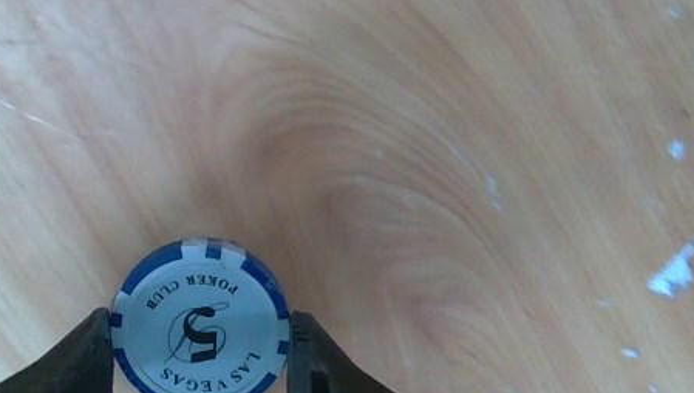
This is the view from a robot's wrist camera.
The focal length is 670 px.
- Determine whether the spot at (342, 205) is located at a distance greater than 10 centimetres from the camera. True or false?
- true
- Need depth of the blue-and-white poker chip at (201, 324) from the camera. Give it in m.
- about 0.140 metres
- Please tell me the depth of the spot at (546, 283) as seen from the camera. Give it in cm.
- about 15.9 centimetres
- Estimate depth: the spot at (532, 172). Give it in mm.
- about 153 millimetres
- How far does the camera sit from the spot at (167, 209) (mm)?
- about 142 millimetres
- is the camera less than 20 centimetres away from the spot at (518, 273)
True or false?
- true
